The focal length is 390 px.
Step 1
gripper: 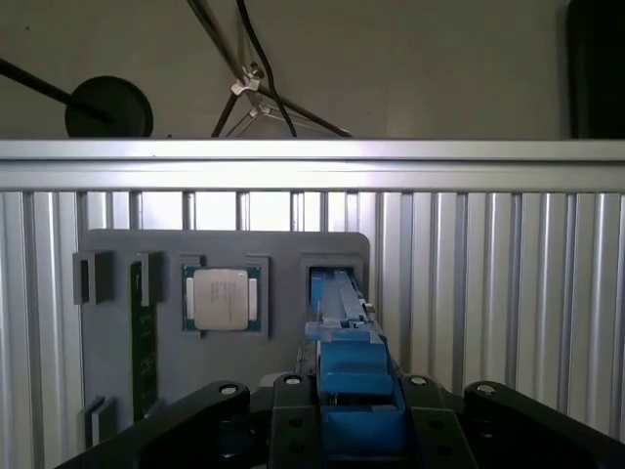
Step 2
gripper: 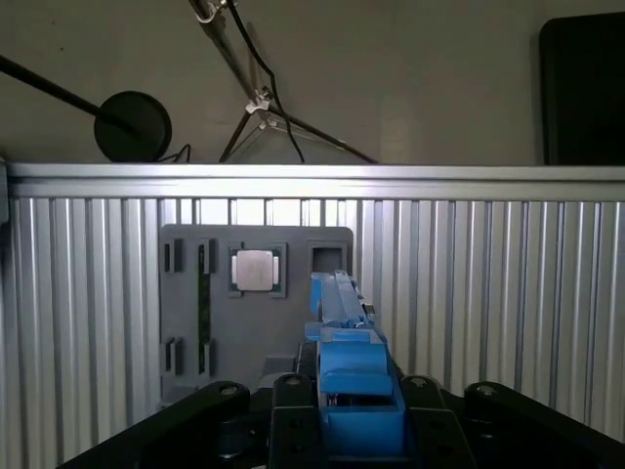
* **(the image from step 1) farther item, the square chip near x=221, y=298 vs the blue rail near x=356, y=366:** the square chip
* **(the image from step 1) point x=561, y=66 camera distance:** 1094 mm
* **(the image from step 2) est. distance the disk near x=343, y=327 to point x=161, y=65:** 1349 mm
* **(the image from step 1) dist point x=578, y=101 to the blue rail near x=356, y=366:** 1226 mm
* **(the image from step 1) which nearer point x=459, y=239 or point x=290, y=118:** point x=459, y=239
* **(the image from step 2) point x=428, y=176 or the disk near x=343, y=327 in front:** the disk near x=343, y=327
